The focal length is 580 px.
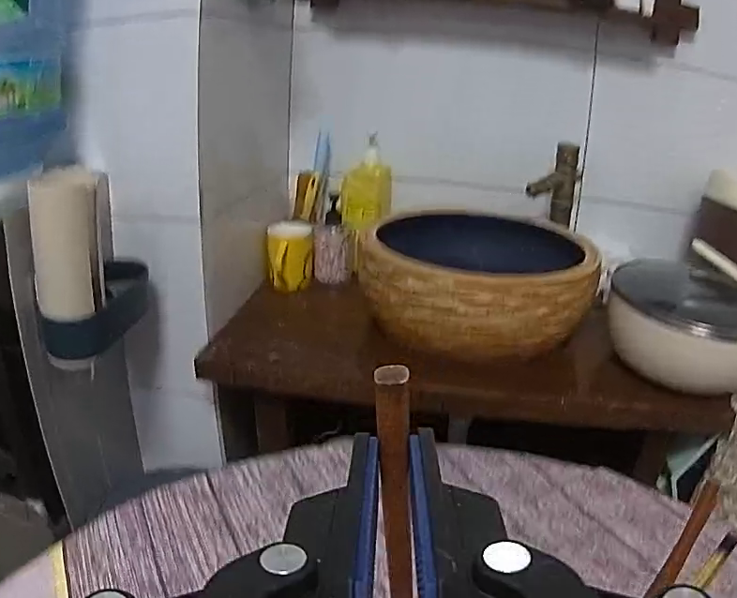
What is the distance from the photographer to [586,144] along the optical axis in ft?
3.38

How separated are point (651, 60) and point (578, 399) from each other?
68.8 cm

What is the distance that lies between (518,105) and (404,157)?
244mm

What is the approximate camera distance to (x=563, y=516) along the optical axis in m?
0.52

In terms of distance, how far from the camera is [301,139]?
112.1 cm

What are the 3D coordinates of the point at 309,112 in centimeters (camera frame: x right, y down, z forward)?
(-11.8, -36.9, 109.9)

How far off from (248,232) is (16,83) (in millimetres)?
480

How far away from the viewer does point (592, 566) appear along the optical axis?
0.46 metres

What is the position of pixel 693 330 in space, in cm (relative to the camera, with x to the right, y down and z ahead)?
(42.1, 4.1, 66.1)

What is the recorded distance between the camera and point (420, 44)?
1016 millimetres

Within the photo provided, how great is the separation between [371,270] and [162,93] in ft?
1.28

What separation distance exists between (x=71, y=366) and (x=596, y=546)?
0.63m

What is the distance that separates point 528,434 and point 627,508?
0.30m

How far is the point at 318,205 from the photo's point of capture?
3.648 feet

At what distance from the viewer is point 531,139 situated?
3.428 feet

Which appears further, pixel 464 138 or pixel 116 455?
pixel 464 138

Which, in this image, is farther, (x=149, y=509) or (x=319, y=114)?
(x=319, y=114)

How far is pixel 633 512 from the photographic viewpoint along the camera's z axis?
0.52 metres

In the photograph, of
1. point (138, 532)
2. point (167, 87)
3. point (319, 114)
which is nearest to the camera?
point (138, 532)

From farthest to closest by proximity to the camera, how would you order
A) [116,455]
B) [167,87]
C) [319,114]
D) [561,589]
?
[319,114], [116,455], [167,87], [561,589]

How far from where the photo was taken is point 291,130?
3.661 feet

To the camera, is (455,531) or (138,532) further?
(138,532)

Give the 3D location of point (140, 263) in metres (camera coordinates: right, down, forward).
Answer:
(-0.334, -0.051, 0.793)
